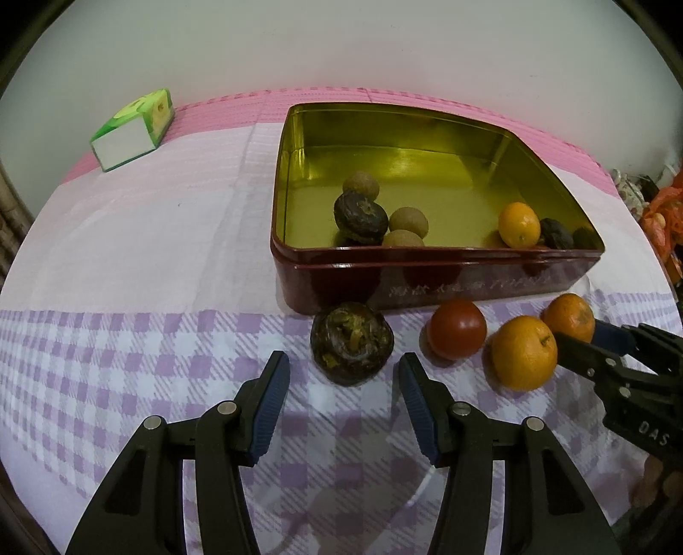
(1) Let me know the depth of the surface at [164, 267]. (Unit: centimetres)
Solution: I'd estimate 15.1 cm.
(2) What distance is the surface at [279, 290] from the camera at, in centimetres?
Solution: That's 14.8 cm.
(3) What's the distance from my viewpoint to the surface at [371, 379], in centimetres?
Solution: About 12.4 cm from the camera.
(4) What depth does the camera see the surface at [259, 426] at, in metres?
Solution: I'd say 0.074 m.
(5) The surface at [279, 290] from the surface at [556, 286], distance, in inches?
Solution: Just about 7.8 in.
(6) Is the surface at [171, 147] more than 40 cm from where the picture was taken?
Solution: No
